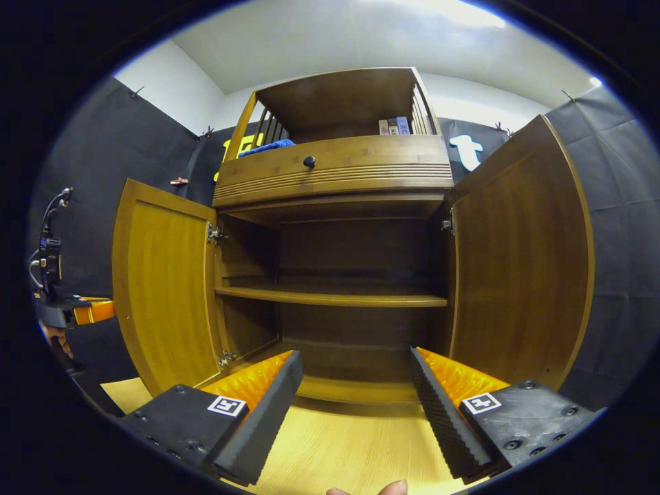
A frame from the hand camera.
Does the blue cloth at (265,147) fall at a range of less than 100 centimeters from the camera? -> yes
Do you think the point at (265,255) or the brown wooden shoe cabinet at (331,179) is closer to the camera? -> the brown wooden shoe cabinet at (331,179)
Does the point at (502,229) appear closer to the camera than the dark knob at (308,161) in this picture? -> yes
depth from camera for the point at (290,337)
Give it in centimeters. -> roughly 79.0 centimeters
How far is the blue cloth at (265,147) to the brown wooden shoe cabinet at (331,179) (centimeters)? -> roughly 26.1 centimeters
